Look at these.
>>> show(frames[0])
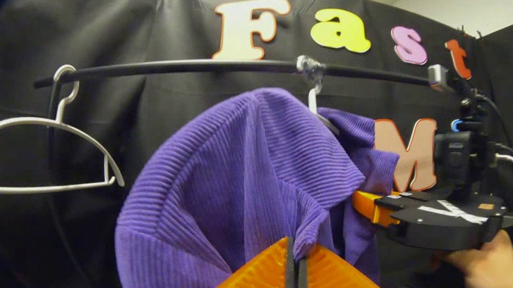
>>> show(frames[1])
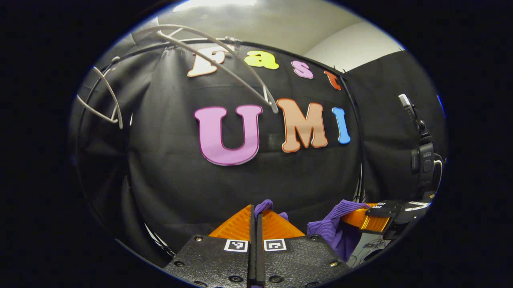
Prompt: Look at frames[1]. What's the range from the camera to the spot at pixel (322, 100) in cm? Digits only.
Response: 70.0

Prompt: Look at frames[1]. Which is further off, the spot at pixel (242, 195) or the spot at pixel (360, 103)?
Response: spot at pixel (360, 103)

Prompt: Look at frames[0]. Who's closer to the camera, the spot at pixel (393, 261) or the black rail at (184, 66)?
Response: black rail at (184, 66)

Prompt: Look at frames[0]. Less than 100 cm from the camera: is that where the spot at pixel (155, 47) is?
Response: Yes

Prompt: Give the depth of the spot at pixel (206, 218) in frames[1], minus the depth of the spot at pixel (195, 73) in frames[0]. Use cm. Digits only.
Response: -22.3

